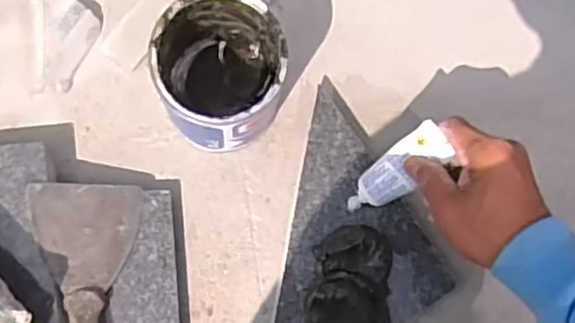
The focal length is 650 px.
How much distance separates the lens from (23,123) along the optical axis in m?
0.578

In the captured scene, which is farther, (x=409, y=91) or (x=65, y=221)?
(x=409, y=91)

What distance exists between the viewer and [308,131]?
58.8cm

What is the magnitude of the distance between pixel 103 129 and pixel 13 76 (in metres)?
0.096

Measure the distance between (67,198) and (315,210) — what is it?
214 millimetres

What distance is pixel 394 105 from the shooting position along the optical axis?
0.612m

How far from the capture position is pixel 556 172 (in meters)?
0.612

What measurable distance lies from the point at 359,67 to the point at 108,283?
29.8 cm

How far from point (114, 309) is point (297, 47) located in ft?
0.944

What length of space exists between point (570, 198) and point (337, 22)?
0.264m

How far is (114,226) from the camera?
545 millimetres

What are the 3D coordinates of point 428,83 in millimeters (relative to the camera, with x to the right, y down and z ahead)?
(127, -71, 618)

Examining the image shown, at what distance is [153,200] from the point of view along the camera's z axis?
560 millimetres

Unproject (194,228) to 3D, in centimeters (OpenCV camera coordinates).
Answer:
(-8.4, 6.0, 57.8)

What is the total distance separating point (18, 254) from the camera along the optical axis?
534 mm

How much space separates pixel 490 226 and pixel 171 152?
28.5cm

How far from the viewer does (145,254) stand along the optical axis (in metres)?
0.551

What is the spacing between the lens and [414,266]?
1.866ft

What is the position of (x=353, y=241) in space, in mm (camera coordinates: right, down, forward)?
(54, 67, 545)
